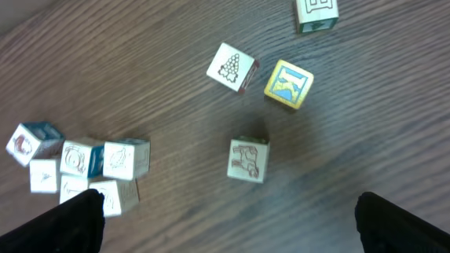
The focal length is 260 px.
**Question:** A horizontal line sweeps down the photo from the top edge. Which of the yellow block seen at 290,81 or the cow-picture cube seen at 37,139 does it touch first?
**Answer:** the yellow block

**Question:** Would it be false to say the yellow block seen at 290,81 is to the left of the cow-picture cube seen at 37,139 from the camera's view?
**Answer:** yes

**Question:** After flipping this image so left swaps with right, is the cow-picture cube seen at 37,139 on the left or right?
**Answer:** right

